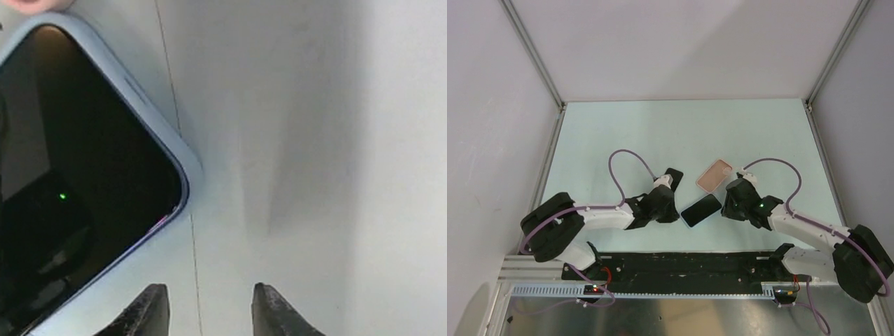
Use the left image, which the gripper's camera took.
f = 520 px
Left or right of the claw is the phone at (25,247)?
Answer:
Left
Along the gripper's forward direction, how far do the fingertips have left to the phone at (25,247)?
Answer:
About 1.3in
